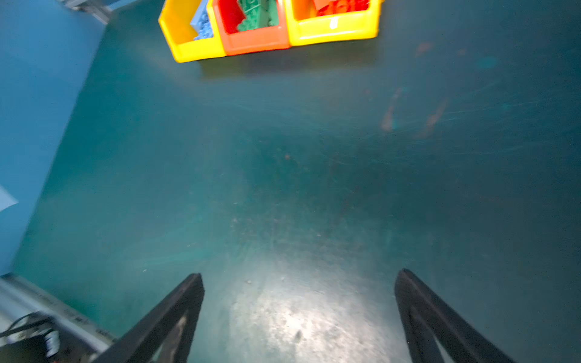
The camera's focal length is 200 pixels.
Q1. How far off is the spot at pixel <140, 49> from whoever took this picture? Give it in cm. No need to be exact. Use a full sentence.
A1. The picture puts the spot at pixel <140, 49> at a depth of 50 centimetres.

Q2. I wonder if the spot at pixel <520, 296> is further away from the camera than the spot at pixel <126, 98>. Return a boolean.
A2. False

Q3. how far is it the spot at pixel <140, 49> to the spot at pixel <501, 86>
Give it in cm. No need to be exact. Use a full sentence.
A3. distance from the spot at pixel <140, 49> to the spot at pixel <501, 86> is roughly 69 centimetres

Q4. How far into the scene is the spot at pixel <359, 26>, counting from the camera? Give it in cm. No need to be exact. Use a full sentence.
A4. The spot at pixel <359, 26> lies at roughly 26 centimetres from the camera.

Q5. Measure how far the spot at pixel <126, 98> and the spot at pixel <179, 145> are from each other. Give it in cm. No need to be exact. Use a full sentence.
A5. The vector from the spot at pixel <126, 98> to the spot at pixel <179, 145> has a length of 23 centimetres.

